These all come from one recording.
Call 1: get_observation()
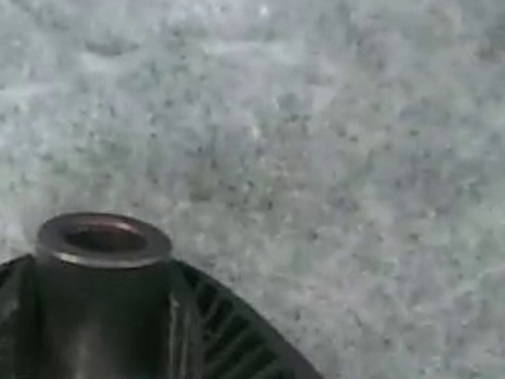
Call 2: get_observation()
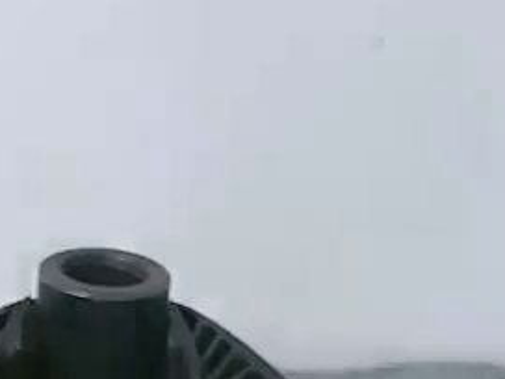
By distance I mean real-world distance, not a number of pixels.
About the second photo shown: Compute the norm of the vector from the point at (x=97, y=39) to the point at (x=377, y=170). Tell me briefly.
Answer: About 122 millimeters apart.
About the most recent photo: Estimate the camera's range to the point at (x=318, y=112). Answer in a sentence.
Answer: It's 331 millimeters away.
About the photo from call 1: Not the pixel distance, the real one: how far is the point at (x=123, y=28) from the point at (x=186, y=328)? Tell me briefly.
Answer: Estimated: 46 millimeters.
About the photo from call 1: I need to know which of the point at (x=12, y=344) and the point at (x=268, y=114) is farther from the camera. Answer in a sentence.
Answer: The point at (x=268, y=114) is deeper.
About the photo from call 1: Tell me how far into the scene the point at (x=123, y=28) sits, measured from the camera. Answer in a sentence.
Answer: It's about 124 millimeters away.
